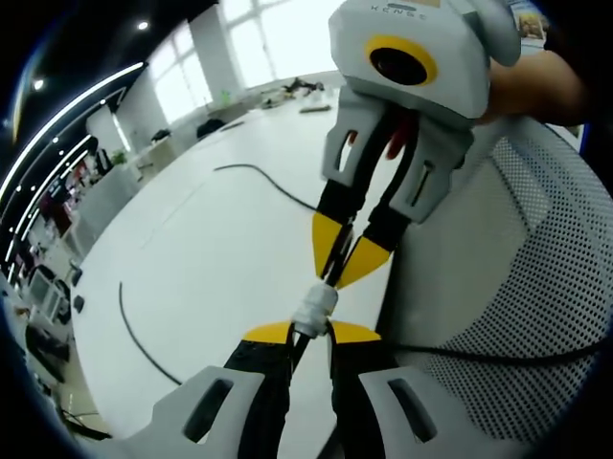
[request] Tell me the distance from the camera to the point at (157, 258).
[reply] ~36.8 cm.
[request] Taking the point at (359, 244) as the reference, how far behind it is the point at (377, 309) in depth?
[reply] ~10.3 cm.
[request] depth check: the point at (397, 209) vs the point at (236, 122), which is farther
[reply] The point at (236, 122).
